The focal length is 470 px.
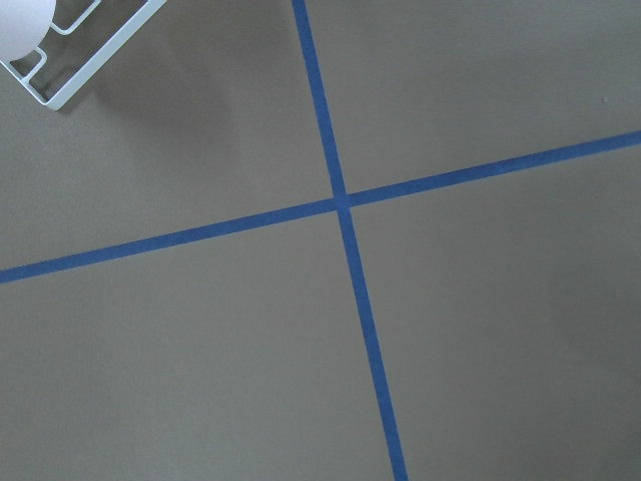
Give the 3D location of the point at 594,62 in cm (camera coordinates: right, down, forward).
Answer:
(20.4, -13.4, 34.5)

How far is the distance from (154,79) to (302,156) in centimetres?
13.1

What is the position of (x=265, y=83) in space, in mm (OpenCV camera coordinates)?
(-42, -123, 358)

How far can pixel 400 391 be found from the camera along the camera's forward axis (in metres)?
0.351

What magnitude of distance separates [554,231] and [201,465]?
12.61 inches

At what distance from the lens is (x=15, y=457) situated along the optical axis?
36.7 centimetres

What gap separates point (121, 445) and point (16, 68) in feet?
1.011

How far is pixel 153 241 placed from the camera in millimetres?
362

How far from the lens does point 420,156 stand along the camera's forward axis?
1.153 ft

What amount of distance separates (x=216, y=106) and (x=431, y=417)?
0.942 ft

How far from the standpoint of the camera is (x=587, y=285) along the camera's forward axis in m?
0.344

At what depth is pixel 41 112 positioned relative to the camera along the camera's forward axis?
0.368 meters

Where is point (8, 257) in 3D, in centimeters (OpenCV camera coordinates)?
(-24.8, 1.1, 36.9)

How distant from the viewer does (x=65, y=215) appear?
0.366 m

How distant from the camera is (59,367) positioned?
365mm

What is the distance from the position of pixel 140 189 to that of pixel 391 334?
0.223 meters

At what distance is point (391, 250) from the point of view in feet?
1.155

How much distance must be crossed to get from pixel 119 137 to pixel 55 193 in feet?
0.222
